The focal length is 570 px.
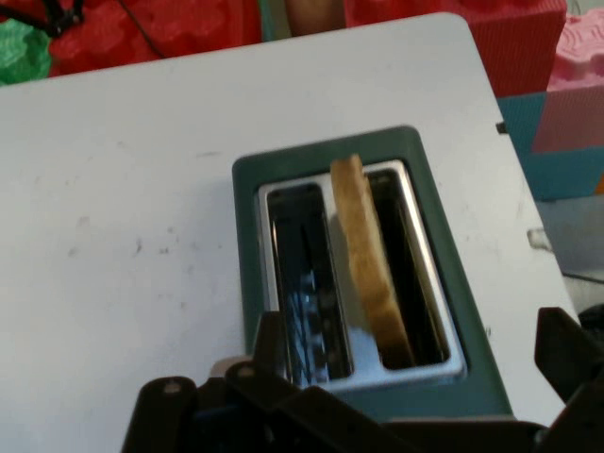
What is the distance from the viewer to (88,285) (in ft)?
1.766

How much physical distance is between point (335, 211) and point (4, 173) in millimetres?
460

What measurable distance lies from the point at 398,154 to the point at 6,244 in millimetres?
426

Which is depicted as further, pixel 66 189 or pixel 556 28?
pixel 556 28

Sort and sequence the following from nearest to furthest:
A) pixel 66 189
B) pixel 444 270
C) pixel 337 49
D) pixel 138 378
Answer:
pixel 444 270, pixel 138 378, pixel 66 189, pixel 337 49

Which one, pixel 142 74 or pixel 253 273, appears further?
pixel 142 74

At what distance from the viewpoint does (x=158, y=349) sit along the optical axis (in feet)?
1.610

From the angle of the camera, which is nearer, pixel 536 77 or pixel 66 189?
pixel 66 189

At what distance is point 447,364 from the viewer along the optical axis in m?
0.283

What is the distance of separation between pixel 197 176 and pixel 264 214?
25.8 centimetres

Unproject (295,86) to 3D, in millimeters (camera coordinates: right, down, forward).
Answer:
(-8, -158, 647)

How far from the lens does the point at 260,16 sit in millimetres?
1077

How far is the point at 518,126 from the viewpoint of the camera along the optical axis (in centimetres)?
98.7

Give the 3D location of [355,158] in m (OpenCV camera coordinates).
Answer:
(0.029, -0.038, 0.314)

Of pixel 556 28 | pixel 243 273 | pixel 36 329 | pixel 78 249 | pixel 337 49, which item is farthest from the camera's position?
pixel 556 28

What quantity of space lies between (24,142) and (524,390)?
1.903 ft

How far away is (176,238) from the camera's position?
55.4 cm

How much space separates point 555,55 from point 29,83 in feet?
2.565

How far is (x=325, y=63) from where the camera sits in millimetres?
661

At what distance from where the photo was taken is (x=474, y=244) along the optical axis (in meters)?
0.502

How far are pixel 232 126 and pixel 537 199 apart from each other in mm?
784

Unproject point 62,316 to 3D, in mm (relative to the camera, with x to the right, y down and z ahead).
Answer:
(-218, 83, 523)

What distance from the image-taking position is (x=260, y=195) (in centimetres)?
36.4
